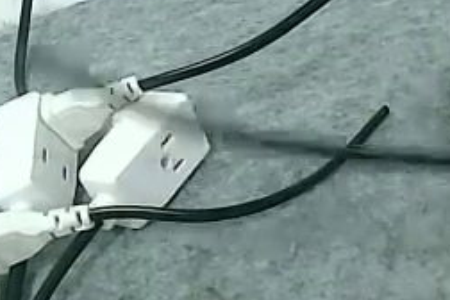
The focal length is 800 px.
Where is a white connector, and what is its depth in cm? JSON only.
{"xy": [152, 147], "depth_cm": 29.3}
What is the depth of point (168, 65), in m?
0.38
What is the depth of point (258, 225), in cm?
28.9
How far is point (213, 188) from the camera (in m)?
0.31
